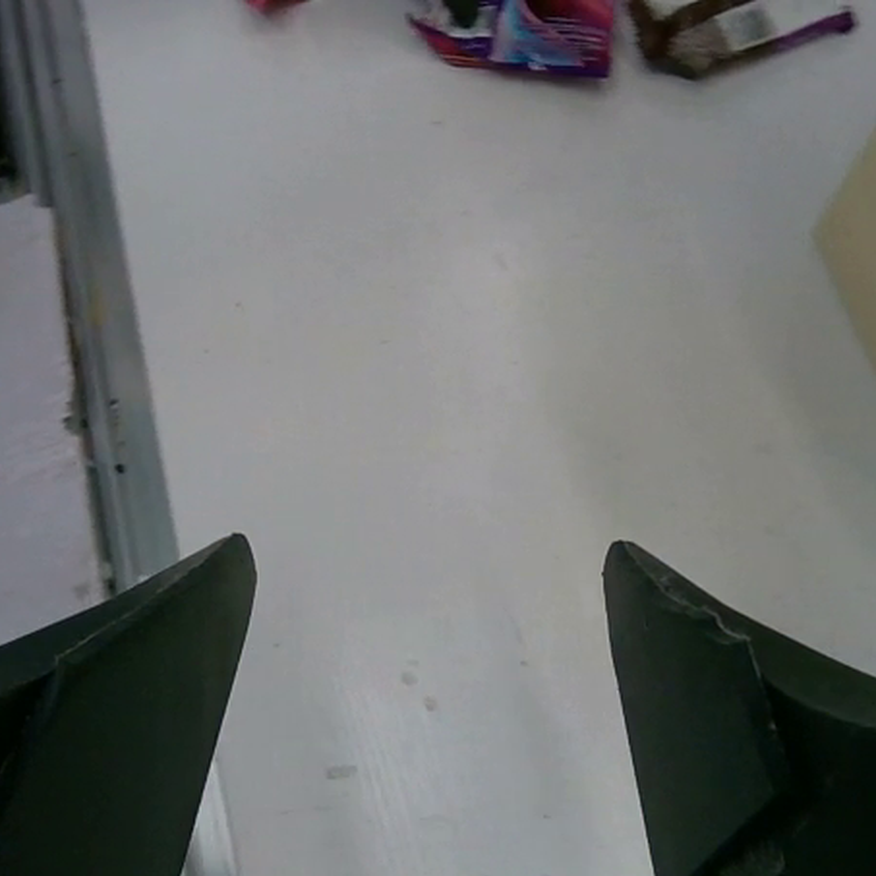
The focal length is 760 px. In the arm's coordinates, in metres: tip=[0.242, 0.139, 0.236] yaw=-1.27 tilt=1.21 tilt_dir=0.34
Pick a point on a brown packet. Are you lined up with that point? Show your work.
Brown packet: at (697, 39)
Going straight down, the gripper lands at: (489, 657)
Offset right in the image ≈ 0.118 m
Offset up in the image ≈ 0.328 m
Image right, in the arm's axes = (cos(yaw), sin(yaw)) = (cos(-1.27), sin(-1.27)) = (0.296, -0.955)
Image up, in the arm's axes = (-sin(yaw), cos(yaw)) = (0.955, 0.296)
Move = offset right * image right + offset up * image up = 0.118 * (0.296, -0.955) + 0.328 * (0.955, 0.296) = (0.348, -0.016) m
Goal = tip + move = (0.242, 0.139) + (0.348, -0.016) = (0.590, 0.123) m
Length of the move = sqrt(0.348^2 + (-0.016)^2) = 0.348 m
Lined up (within 0.02 m)? 0.348 >= 0.02, so no
